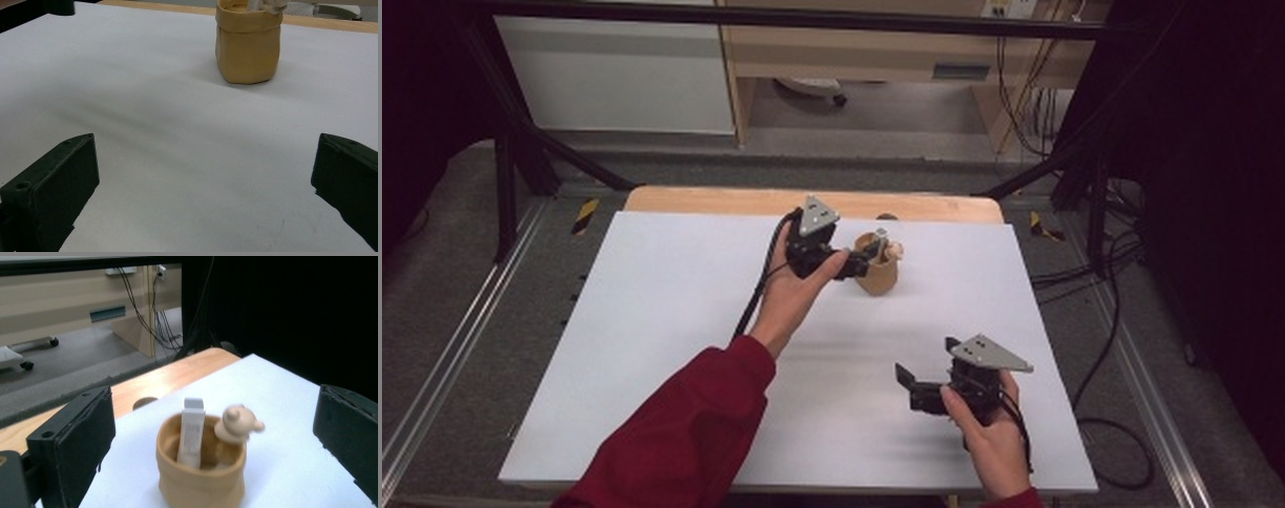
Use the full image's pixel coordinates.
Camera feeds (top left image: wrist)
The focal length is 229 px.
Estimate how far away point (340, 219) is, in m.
0.14
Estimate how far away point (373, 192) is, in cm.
6.8
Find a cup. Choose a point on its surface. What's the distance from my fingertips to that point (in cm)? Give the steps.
Where the fingertips would meet: at (201, 138), depth ≈ 11.2 cm
Cup: at (248, 49), depth ≈ 22.9 cm
Forward = object depth − fingertip depth = 22.9 − 11.2 = 11.7 cm
Right of the fingertips ≈ 5.7 cm
Down from the fingertips ≈ -8.3 cm
Straight-line distance = √(forward² + right² + down²) = √(11.7² + 5.7² + (-8.3)²) = 15.4 cm
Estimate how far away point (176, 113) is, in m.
0.24
